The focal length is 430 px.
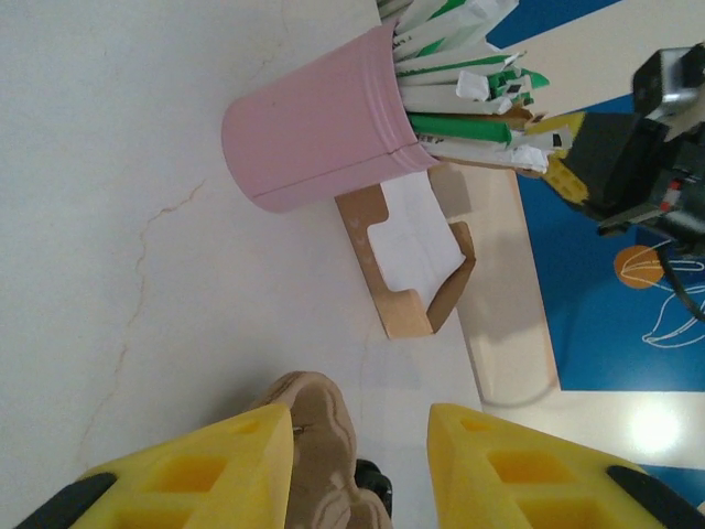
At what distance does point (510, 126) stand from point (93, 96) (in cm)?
24.9

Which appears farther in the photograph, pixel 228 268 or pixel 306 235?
pixel 306 235

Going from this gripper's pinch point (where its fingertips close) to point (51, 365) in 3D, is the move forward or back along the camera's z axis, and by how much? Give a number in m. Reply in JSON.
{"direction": "forward", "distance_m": 0.131}

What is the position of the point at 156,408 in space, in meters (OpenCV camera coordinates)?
(-0.122, 0.090, 0.268)

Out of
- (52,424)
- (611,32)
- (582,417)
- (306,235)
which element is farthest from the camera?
(582,417)

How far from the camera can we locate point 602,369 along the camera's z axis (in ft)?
2.14

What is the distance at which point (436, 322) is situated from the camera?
517 mm

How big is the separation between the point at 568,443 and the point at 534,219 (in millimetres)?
628

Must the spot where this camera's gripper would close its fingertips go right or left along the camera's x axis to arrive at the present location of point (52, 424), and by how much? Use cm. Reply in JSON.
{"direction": "left", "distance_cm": 15.7}

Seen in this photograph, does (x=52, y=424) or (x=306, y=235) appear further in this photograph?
(x=306, y=235)

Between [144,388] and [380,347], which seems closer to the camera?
[144,388]

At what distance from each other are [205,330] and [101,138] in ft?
0.46

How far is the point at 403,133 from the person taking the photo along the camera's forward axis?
0.27 meters

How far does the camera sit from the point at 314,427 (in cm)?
32.7

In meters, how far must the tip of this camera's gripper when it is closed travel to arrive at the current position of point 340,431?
0.25

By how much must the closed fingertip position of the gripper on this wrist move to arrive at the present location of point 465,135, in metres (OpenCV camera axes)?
(0.064, -0.110, 0.158)

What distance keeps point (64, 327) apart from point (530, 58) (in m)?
0.62

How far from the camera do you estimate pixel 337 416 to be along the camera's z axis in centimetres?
32.5

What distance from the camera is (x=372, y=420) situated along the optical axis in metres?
0.46

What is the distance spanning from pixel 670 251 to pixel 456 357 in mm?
324

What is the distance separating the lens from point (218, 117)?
34.4 cm

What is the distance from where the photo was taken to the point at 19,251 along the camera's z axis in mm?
220

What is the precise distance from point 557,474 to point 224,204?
0.31m

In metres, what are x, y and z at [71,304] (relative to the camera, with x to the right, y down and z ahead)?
(-0.155, 0.023, 0.237)

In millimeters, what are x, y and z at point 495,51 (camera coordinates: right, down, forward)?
(72, -108, 219)

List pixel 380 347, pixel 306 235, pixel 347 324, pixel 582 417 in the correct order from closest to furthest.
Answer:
pixel 306 235
pixel 347 324
pixel 380 347
pixel 582 417

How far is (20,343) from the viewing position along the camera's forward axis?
0.21m
